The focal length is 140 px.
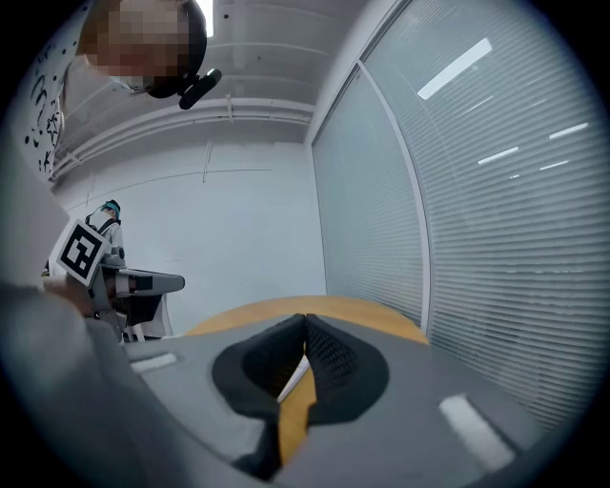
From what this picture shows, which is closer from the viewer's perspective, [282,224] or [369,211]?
[369,211]

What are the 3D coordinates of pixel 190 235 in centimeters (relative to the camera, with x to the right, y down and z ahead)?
(-136.3, -7.6, 141.5)

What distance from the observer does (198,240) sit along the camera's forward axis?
1.439 metres

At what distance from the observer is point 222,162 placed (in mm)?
1622

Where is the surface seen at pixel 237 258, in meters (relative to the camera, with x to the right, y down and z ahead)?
(-0.779, 0.186, 1.532)

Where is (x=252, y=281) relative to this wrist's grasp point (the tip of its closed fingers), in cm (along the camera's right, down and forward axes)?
(-60.9, 39.1, 143.2)

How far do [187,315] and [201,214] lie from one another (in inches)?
47.96

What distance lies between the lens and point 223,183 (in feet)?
5.235

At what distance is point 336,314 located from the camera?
673mm

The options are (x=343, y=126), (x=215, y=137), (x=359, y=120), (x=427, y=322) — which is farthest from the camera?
(x=215, y=137)

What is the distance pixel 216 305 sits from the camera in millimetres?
1410

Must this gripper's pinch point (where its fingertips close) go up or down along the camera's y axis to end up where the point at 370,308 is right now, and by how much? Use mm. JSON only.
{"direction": "down", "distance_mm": 296}

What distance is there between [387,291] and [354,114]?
125.8cm

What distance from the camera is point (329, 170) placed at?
1324 mm

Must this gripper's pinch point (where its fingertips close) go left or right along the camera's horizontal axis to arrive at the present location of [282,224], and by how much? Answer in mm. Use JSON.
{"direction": "left", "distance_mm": 283}

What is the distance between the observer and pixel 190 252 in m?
1.396

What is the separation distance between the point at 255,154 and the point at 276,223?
105.6cm

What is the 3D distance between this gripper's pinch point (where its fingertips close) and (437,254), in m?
0.644

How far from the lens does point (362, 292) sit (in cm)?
94.4

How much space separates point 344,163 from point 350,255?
748 millimetres

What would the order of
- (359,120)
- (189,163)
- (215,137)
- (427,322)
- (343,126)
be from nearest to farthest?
(427,322) → (359,120) → (343,126) → (189,163) → (215,137)

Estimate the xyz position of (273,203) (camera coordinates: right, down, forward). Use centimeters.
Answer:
(-41.6, -48.3, 172.4)

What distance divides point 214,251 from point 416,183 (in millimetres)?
1841

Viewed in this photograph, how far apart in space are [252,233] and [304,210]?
711mm

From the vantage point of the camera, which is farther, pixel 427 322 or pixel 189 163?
pixel 189 163

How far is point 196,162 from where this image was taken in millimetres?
1516

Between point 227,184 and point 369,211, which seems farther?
point 227,184
